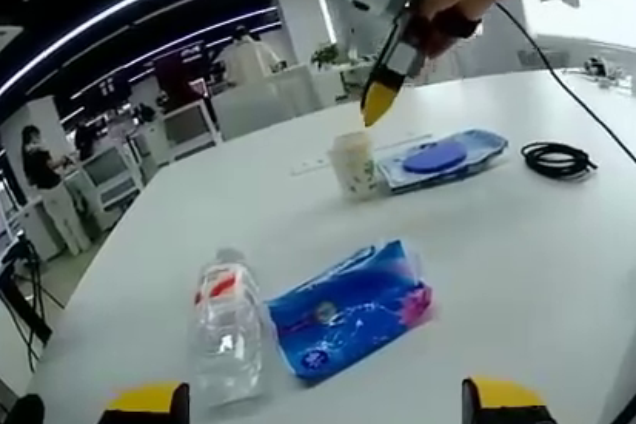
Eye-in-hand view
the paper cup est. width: 5.4 cm
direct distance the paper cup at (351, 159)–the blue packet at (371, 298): 20.8 cm
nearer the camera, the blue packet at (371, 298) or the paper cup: the blue packet
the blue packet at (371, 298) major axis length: 12.8 cm
